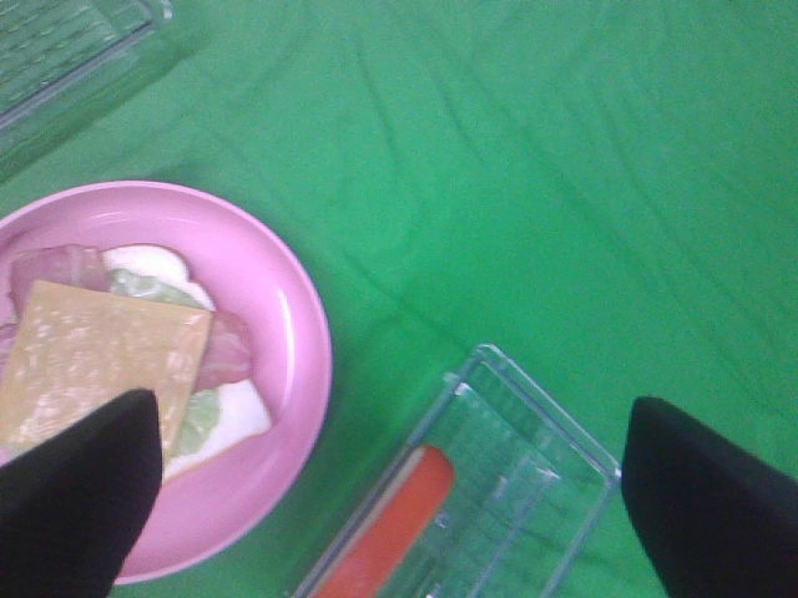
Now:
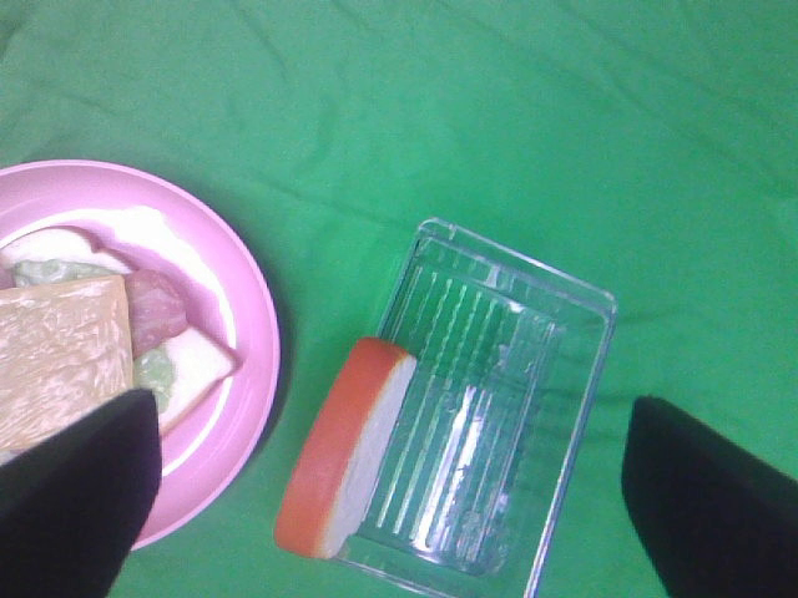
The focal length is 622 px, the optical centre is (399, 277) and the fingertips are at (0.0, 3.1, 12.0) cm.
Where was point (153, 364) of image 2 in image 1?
[203, 403]
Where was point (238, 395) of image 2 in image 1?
[266, 454]
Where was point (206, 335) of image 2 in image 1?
[257, 389]
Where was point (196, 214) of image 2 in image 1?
[292, 276]
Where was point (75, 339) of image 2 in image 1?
[145, 358]
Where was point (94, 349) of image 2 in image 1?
[158, 373]
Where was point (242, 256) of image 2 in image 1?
[318, 325]
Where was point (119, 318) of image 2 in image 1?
[192, 351]
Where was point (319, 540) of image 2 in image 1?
out of view
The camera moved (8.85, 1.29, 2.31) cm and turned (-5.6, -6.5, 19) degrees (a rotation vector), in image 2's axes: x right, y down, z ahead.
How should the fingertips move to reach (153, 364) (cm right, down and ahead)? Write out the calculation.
Same point in image 1: (203, 403)
Lens distortion: small
Without the rotation = (203, 403) rotated by (5.6, 6.5, -19) degrees = (319, 382)
Parallax in x = 319 - 153 = 166 px
Pixels from centre = 319 - 399 = -80 px
Depth = (focal length * move right - pixels from centre * move ahead) / parallax = (622 * 8.85 - (-80) * 2.31) / 166 = (5504.7 - (-184.8)) / 166 = 5689.5 / 166 = 34.3 cm
Right of the camera: about -13.4 cm
Down from the camera: about 4.7 cm
From the fingertips = (right, down, depth) - fingertips = (-13.4, 4.7, 34.3) - (0.0, 3.1, 12.0) = (-13.4, 1.6, 22.3) cm
Between the fingers? no
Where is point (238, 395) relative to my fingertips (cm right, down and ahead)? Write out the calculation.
Same point in image 1: (266, 454)
Lens distortion: small
Without the rotation = (266, 454) rotated by (5.6, 6.5, -19) degrees = (392, 410)
Parallax in x = 392 - 238 = 154 px
Pixels from centre = 392 - 399 = -7 px
Depth = (focal length * move right - pixels from centre * move ahead) / parallax = (622 * 8.85 - (-7) * 2.31) / 154 = (5504.7 - (-16.17)) / 154 = 5520.87 / 154 = 35.8 cm
Right of the camera = (x - centre x) * depth / focal length = (238 - 399) * 35.8 / 622 = -9.3 cm
Down from the camera = (y - centre y) * depth / focal length = (395 - 277) * 35.8 / 622 = 6.8 cm
From the fingertips = (right, down, depth) - fingertips = (-9.3, 6.8, 35.8) - (0.0, 3.1, 12.0) = (-9.3, 3.7, 23.8) cm
Between the fingers? no
